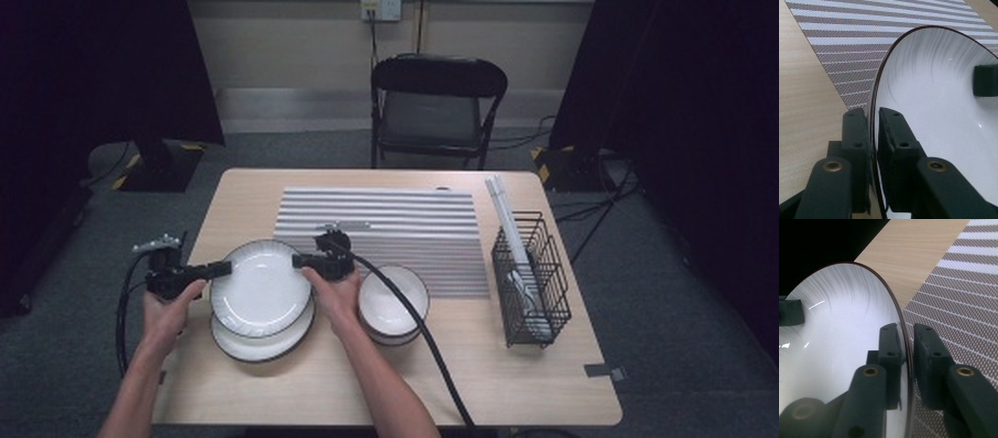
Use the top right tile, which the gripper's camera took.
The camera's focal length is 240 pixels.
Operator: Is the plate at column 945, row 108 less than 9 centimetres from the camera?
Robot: no
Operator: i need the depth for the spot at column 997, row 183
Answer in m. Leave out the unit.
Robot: 0.196
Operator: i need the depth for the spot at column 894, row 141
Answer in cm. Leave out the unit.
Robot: 8.1
